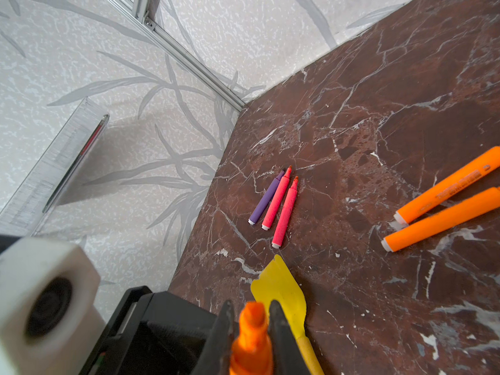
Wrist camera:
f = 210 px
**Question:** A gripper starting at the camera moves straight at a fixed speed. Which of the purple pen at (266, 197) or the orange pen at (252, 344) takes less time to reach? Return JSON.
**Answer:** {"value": "the orange pen"}

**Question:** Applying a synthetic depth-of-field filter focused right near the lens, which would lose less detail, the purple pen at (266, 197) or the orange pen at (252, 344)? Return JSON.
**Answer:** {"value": "the orange pen"}

